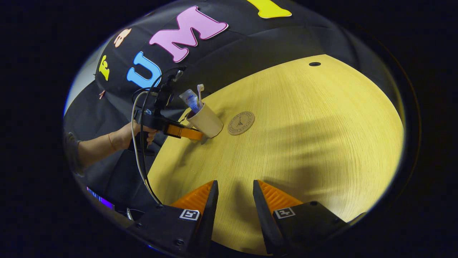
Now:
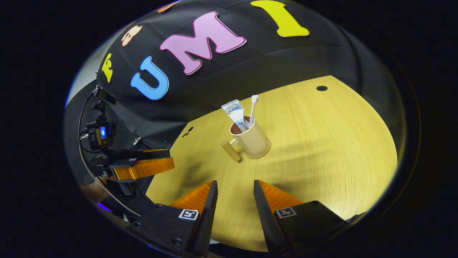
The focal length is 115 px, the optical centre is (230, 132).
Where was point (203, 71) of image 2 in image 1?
[191, 57]
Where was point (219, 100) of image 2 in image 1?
[212, 83]
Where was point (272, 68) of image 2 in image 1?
[260, 48]
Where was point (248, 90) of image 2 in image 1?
[239, 71]
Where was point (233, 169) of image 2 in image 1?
[216, 149]
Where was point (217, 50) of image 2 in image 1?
[201, 37]
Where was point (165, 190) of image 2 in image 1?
[160, 176]
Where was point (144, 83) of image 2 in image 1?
[139, 75]
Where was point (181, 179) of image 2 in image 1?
[173, 162]
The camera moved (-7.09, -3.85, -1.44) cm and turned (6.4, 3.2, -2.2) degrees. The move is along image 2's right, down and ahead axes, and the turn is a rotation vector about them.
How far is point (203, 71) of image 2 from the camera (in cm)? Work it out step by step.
Same point in image 1: (191, 57)
Lens distortion: too large to triangulate
Depth by eye: about 49.3 cm
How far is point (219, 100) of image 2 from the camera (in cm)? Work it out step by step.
Same point in image 1: (212, 83)
Lens distortion: too large to triangulate
Depth by eye: about 64.8 cm
